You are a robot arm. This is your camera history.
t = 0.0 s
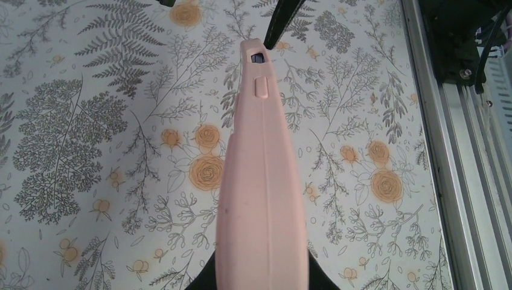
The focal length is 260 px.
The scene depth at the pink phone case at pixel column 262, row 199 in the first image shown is 6.2 centimeters.
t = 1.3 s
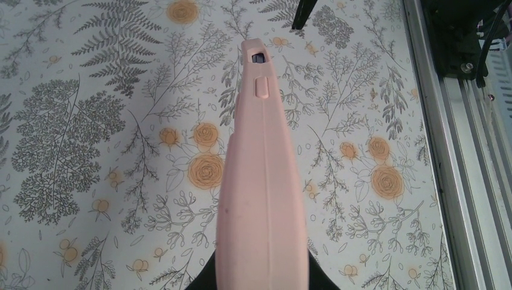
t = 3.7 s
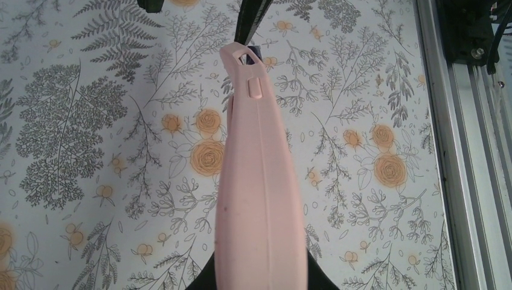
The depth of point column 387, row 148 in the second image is 31.3 centimeters.
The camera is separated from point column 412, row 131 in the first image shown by 33.1 centimeters.
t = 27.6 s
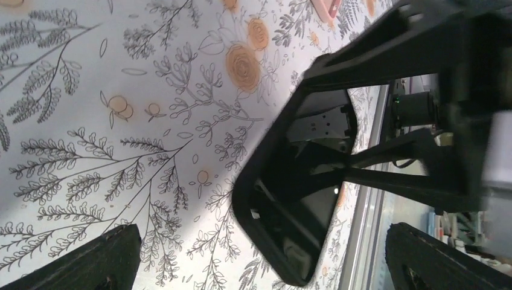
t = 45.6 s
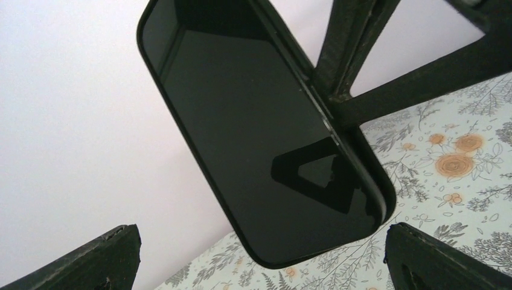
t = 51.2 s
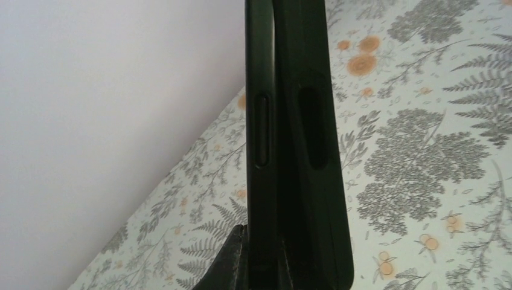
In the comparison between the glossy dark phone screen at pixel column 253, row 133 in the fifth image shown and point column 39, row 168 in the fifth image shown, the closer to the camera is the glossy dark phone screen at pixel column 253, row 133 in the fifth image shown.
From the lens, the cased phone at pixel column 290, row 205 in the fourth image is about 13.7 centimeters away.
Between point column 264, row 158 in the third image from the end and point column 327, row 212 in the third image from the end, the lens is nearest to point column 264, row 158 in the third image from the end.
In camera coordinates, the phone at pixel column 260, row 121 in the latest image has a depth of 6.1 centimeters.
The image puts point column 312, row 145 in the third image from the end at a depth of 16.1 centimeters.
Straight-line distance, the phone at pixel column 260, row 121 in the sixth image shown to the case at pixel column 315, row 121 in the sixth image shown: 1.3 centimeters.
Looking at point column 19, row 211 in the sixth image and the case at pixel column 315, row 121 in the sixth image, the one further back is point column 19, row 211 in the sixth image.
